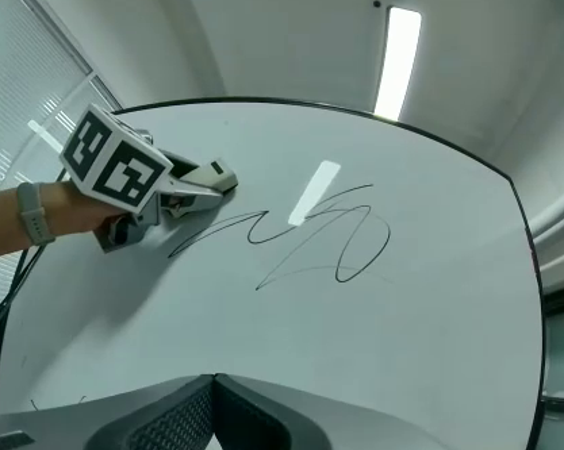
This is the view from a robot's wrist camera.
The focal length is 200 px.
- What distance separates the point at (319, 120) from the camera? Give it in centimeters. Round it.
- roughly 42 cm
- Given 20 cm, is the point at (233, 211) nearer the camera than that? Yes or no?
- no
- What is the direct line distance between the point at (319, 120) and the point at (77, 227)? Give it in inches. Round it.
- roughly 18 in
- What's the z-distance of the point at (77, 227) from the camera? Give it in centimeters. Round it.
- roughly 15 cm
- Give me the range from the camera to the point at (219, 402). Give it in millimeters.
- roughly 74 mm
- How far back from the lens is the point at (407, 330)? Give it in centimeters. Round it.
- roughly 25 cm
